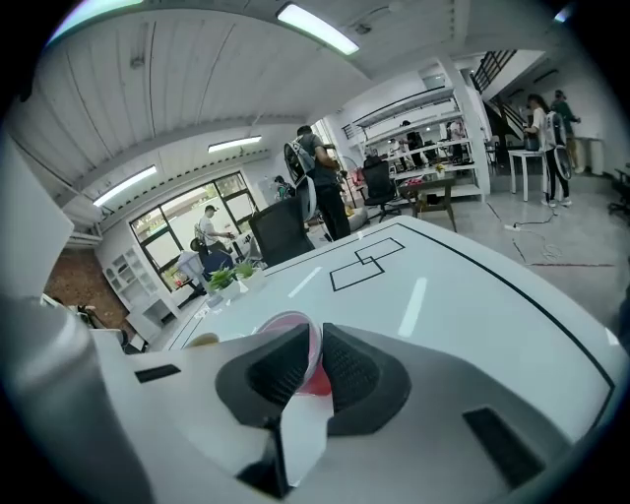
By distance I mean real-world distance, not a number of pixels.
Straight-line distance, pixel [274, 125] to pixel [198, 143]: 1.69m.
Looking at pixel [274, 125] and pixel [198, 143], the camera sits closer to pixel [198, 143].
Comparing pixel [415, 246] and pixel [212, 197], the smaller distance from the camera belongs to pixel [415, 246].
When pixel [199, 144] and pixel [412, 255] are compared by distance to the camera, the closer is pixel [412, 255].
Pixel [194, 179] lies at roughly 3.02m from the camera.
A string stretched from pixel [415, 246] to pixel [412, 255] would measure 0.03m.
Taking depth into account, pixel [212, 197] and pixel [194, 179] are 0.68m apart.
